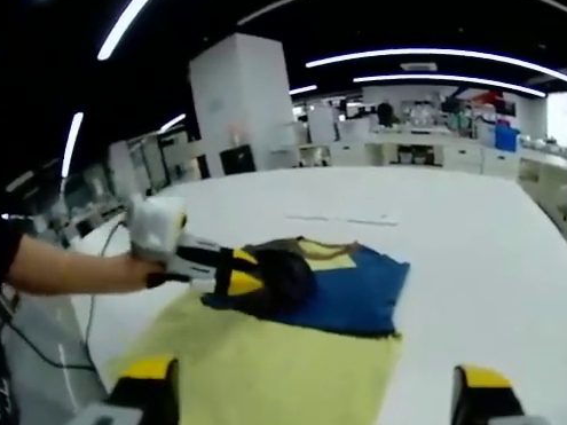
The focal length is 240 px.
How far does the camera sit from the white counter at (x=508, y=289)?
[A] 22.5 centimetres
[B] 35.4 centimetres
[A]
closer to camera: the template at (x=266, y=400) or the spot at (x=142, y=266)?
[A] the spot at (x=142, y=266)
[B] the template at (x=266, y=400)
[B]
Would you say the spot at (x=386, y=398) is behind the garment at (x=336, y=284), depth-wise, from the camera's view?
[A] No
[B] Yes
[A]
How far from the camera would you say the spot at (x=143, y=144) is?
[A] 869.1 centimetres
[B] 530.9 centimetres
[B]
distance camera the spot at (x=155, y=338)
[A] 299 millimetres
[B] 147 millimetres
[A]
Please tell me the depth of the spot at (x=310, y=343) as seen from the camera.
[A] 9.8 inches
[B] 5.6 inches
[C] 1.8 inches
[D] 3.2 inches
[A]
